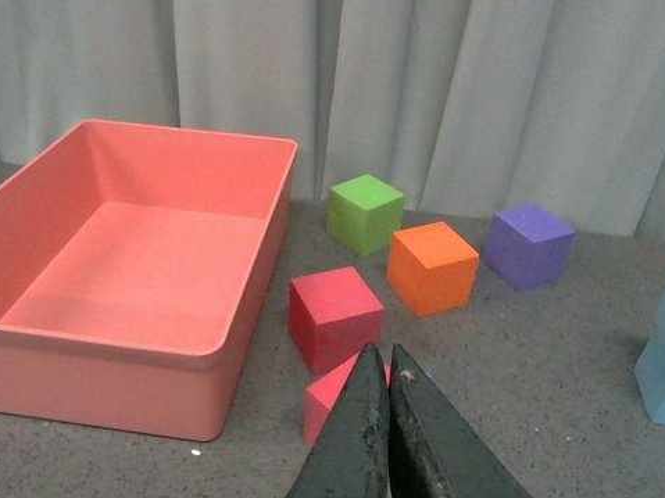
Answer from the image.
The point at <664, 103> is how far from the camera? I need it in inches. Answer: 23.0
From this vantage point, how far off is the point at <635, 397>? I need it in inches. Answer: 18.1
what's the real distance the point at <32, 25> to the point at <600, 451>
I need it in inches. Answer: 29.1
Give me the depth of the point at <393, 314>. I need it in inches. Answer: 20.7
